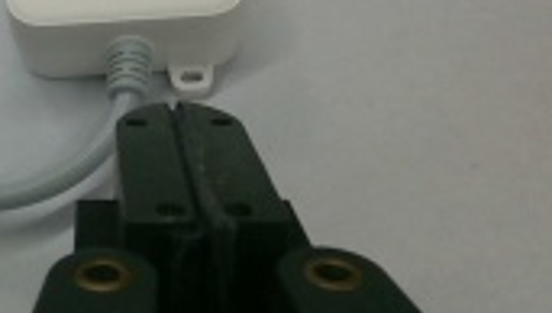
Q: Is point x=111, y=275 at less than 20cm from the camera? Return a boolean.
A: True
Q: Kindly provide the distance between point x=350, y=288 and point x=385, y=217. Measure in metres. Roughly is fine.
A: 0.13m
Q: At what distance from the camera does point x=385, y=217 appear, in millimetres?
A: 205mm
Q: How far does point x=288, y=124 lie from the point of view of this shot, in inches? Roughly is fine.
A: 8in
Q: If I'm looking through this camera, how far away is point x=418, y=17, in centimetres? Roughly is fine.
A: 24cm
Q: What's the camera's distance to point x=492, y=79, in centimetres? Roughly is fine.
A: 23cm
